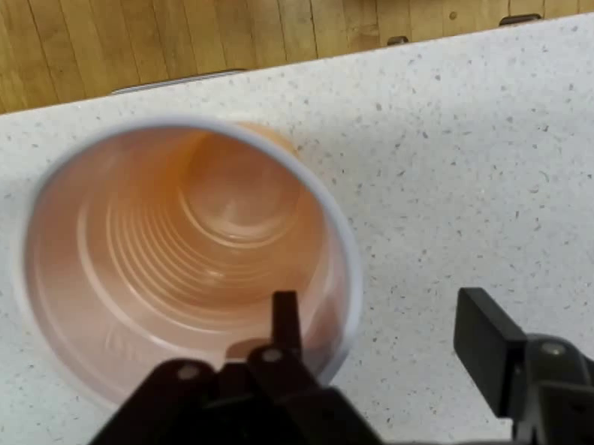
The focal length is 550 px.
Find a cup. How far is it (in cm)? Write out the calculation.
Position in the image: (353, 277)
Opposite edges: (19, 273), (352, 238)
Size in the image = sqrt((352 - 19)^2 + (273 - 238)^2) = 335 px
True size: about 8.9 cm
Depth = focal length * true size / size in the image = 550 * 8.9 / 335 = 14.6 cm
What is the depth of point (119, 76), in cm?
108.4
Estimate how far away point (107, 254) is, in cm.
18.6
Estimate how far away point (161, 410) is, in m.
0.104
